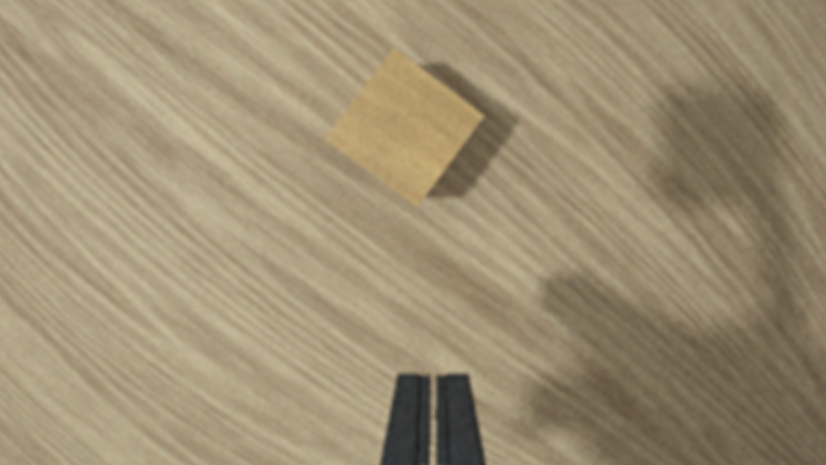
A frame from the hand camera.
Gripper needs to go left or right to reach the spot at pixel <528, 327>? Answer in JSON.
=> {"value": "right"}
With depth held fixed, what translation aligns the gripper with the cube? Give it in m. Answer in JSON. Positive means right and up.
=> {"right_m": -0.009, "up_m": 0.035}
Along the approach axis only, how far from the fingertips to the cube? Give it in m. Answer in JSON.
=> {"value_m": 0.077}
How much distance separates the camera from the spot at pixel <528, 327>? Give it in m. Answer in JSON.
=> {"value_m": 0.203}
